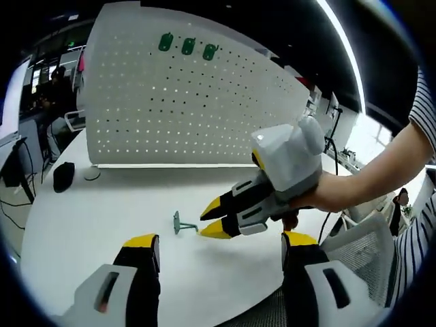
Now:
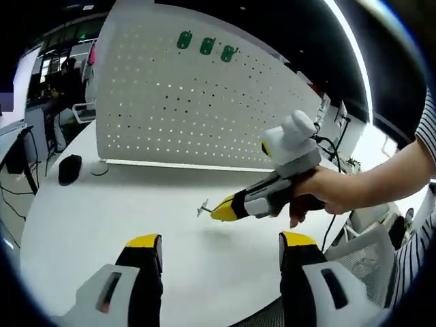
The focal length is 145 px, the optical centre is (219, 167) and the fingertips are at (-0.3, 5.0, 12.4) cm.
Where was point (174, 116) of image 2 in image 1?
[160, 117]
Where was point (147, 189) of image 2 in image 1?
[138, 191]
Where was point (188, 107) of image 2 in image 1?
[173, 108]
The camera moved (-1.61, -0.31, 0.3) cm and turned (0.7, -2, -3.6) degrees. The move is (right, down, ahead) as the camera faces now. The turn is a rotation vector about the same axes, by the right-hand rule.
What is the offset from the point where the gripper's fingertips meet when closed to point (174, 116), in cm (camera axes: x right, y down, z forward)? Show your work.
Match in image 1: (160, 117)
Lens distortion: small
With the camera's turn undone = (160, 117) rotated by (-0.7, 2, 3.6) degrees = (169, 116)
Shift in x = 169 − 174 = -5 px, too small to triangulate
Estimated depth ≈ 30.4 cm
Right of the camera ≈ -10.3 cm
Down from the camera ≈ -11.8 cm
From the fingertips = (right, down, depth) − fingertips = (-10.3, -11.8, 30.4) − (-0.3, 5.0, 12.4) = (-10.0, -16.8, 18.0) cm
If I closed now, would that point be between the fingertips? no
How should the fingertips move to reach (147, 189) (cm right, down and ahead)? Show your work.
Match in image 1: (138, 191)
Lens distortion: too large to triangulate
Estimated depth ≈ 28.0 cm
Right of the camera ≈ -15.3 cm
Down from the camera ≈ 4.7 cm
From the fingertips = (right, down, depth) − fingertips = (-15.3, 4.7, 28.0) − (-0.3, 5.0, 12.4) = (-15.0, -0.3, 15.6) cm
If I closed now, would that point be between the fingertips? no
